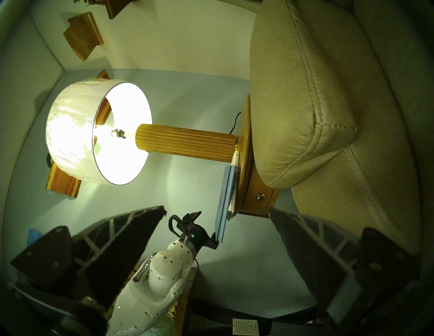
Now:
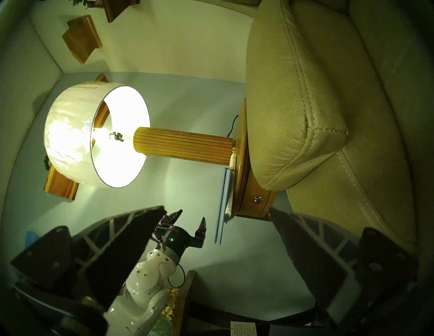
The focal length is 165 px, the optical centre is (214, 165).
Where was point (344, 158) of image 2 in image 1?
[352, 155]
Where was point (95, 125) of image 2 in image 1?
[97, 122]
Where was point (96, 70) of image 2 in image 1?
[98, 67]
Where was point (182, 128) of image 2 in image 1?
[184, 125]
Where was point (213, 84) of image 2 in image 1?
[215, 80]
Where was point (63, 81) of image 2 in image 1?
[64, 79]
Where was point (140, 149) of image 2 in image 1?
[142, 146]
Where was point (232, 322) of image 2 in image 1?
[234, 320]
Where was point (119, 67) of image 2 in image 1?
[120, 64]
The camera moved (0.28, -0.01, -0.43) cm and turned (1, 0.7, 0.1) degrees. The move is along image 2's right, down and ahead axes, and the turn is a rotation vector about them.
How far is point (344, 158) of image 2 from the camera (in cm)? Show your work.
Match in image 1: (352, 155)
Lens distortion: too large to triangulate
Estimated depth ~ 14.2 cm
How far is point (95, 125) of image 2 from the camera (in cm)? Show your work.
Match in image 1: (97, 122)
Lens distortion: too large to triangulate
Estimated depth ~ 111.9 cm
